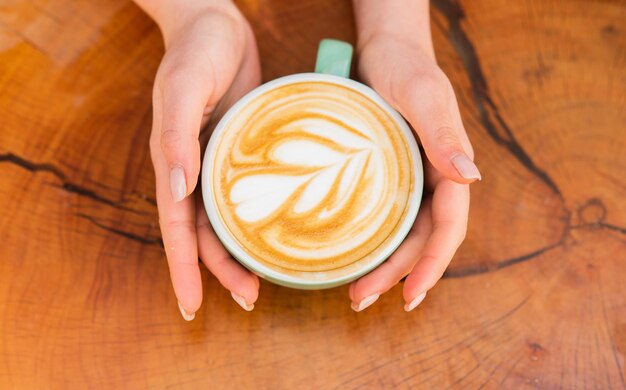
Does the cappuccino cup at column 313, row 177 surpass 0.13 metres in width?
no
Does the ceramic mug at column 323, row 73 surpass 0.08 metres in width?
yes
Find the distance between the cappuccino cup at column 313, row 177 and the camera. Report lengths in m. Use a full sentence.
Along the camera's viewing axis, the cappuccino cup at column 313, row 177 is 0.468 metres out.
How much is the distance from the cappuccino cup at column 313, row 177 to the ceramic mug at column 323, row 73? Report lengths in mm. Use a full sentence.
Taking depth into account, the cappuccino cup at column 313, row 177 and the ceramic mug at column 323, row 73 are 58 millimetres apart.
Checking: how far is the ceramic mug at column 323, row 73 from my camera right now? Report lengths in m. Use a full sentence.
The camera is separated from the ceramic mug at column 323, row 73 by 0.495 metres.
